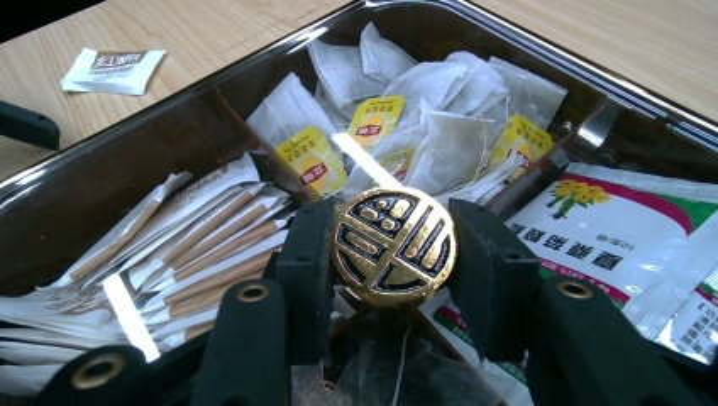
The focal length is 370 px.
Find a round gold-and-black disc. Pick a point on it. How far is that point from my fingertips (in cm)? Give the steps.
Where the fingertips would meet: pixel (387, 224), depth: about 11.2 cm
Round gold-and-black disc: pixel (392, 237), depth: about 8.3 cm
Ahead = object depth - fingertip depth = 8.3 - 11.2 = -2.9 cm
Right of the fingertips: about -0.1 cm
Down from the fingertips: about 0.1 cm
Total distance = sqrt(ahead^2 + right^2 + down^2) = sqrt((-2.9)^2 + (-0.1)^2 + 0.1^2) = 2.9 cm
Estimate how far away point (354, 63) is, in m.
0.19
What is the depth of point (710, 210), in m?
0.13
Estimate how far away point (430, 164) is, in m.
0.15
